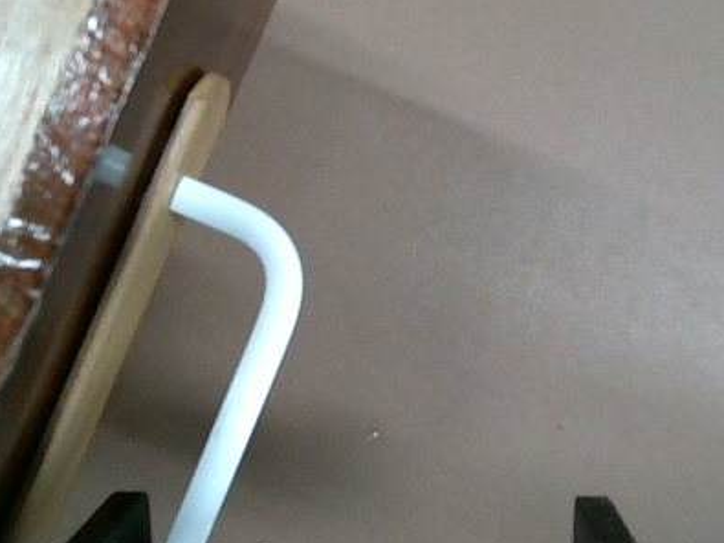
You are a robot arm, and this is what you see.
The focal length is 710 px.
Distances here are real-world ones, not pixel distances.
**Measure the spot at 2,332 to the spot at 44,208, straight line.**
0.7 inches

**Tell me if the spot at 44,208 is nearer to the camera than 5 inches.**
yes

**is the spot at 594,503 further away than 10 inches from cam**
no

**The spot at 594,503 is how far from the spot at 338,432?**
6.1 inches

**Please report the distance between the lens and the spot at 81,386.**
4.9 inches

